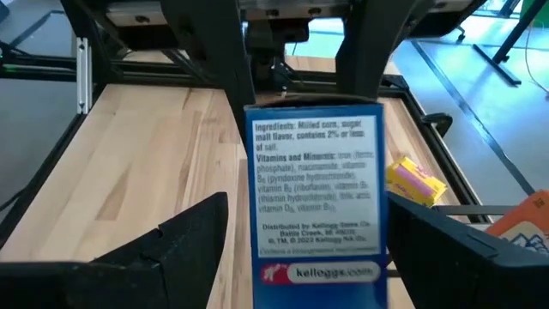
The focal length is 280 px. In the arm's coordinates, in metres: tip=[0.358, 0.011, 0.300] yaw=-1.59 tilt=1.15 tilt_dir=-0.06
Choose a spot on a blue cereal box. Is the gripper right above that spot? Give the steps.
Blue cereal box: at (315, 145)
Spot straight below the gripper: (306, 202)
Offset right in the image ~ -0.003 m
Offset up in the image ~ -0.004 m
Image right, in the arm's axes = (cos(yaw), sin(yaw)) = (cos(-1.59), sin(-1.59)) = (-0.019, -1.000)
Image up, in the arm's axes = (-sin(yaw), cos(yaw)) = (1.000, -0.019)
Move = offset right * image right + offset up * image up = -0.003 * (-0.019, -1.000) + (-0.004) * (1.000, -0.019) = (-0.004, 0.003) m
New position = tip + move = (0.358, 0.011) + (-0.004, 0.003) = (0.354, 0.014) m
Distance to move = sqrt((-0.004)**2 + 0.003**2) = 0.005 m
Lined up (within 0.02 m)? 0.005 < 0.02, so yes
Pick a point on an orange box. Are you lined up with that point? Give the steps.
Orange box: at (521, 227)
Spot straight below the gripper: (306, 202)
Offset right in the image ~ 0.173 m
Offset up in the image ~ 0.040 m (measured parallel to the ground, though from here the point appears below the landing spot)
Image right, in the arm's axes = (cos(yaw), sin(yaw)) = (cos(-1.59), sin(-1.59)) = (-0.019, -1.000)
Image up, in the arm's axes = (-sin(yaw), cos(yaw)) = (1.000, -0.019)
Move = offset right * image right + offset up * image up = 0.173 * (-0.019, -1.000) + 0.040 * (1.000, -0.019) = (0.037, -0.174) m
New position = tip + move = (0.358, 0.011) + (0.037, -0.174) = (0.395, -0.163) m
Distance to move = sqrt(0.037**2 + (-0.174)**2) = 0.178 m
Lined up (within 0.02 m)? 0.178 >= 0.02, so no
